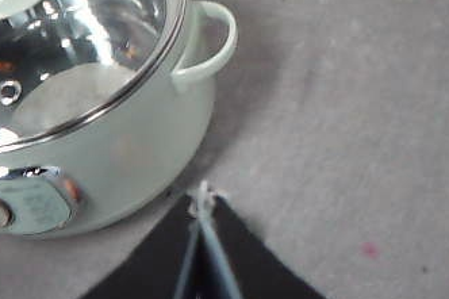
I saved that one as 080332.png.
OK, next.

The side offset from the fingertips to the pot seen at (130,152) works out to 50 millimetres left.
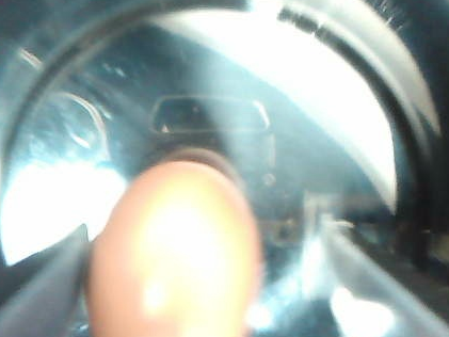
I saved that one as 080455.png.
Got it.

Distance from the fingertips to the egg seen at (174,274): 37 millimetres.
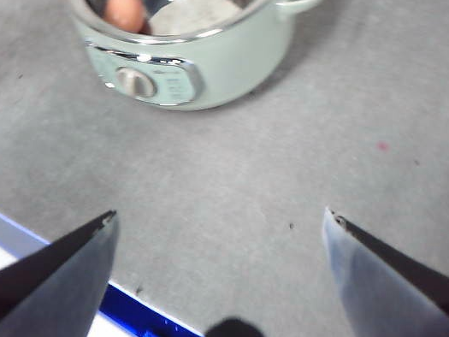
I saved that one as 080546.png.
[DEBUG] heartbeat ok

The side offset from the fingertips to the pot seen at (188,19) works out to 48 millimetres left.
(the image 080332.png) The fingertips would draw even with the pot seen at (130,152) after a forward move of 248 millimetres.
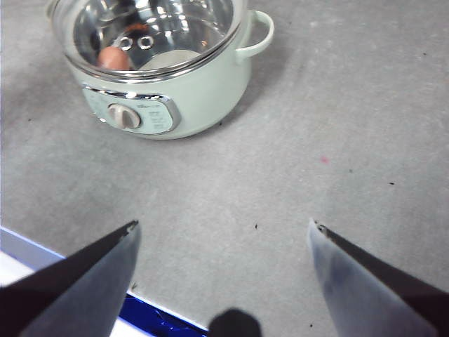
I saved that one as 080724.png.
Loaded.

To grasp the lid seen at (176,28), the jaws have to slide left.
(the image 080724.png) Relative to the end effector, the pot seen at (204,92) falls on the left.
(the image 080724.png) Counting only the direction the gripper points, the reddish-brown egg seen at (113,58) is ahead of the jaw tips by 332 millimetres.
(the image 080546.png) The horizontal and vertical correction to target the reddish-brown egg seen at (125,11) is 110 millimetres left and 57 millimetres up.
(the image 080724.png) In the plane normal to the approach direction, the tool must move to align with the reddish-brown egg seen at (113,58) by 154 millimetres left and 55 millimetres up.
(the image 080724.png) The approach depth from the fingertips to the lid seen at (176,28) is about 412 millimetres.
